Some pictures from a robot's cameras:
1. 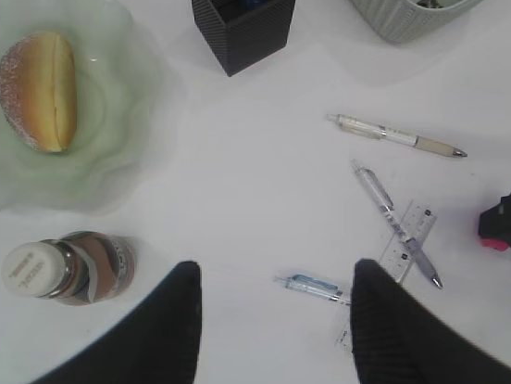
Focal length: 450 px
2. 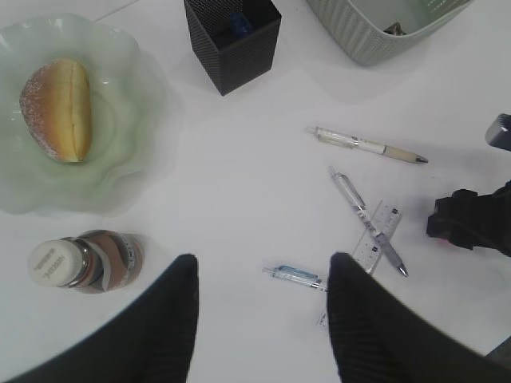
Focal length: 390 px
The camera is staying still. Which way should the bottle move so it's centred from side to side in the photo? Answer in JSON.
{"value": "right"}
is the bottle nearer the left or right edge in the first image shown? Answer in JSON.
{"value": "left"}
